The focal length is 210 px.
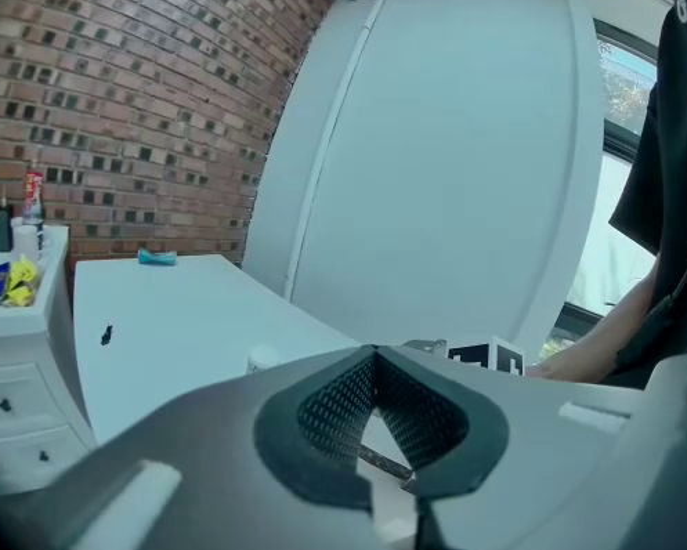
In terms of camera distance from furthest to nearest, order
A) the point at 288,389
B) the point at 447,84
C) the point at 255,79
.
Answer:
1. the point at 255,79
2. the point at 447,84
3. the point at 288,389

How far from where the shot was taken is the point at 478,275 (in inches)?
23.21

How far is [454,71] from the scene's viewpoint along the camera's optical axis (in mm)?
493

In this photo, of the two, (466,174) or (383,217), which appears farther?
(383,217)

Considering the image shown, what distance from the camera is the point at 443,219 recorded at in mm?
621

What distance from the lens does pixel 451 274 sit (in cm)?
63.4

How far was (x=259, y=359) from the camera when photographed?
349 mm

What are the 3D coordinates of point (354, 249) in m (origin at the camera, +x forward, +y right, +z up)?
(0.797, 0.041, 0.098)

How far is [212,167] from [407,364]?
3.583 ft

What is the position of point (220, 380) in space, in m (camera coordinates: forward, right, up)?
(0.376, -0.242, -0.209)

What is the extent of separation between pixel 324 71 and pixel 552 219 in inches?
46.81

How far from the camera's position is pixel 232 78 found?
0.649m

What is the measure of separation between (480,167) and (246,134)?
3.404ft

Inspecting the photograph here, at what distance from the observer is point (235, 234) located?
1.071m

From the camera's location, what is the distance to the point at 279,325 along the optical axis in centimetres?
60.7

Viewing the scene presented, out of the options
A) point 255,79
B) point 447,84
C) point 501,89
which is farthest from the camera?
point 255,79

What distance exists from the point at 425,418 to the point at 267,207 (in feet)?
3.636

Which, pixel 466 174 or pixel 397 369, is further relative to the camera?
pixel 466 174

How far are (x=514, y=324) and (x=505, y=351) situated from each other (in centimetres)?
55.2

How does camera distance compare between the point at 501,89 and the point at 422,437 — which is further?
the point at 501,89

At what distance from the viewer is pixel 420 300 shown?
2.289ft

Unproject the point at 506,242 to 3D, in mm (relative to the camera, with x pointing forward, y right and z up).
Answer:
(530, 508, 90)

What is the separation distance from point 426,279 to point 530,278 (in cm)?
34.5
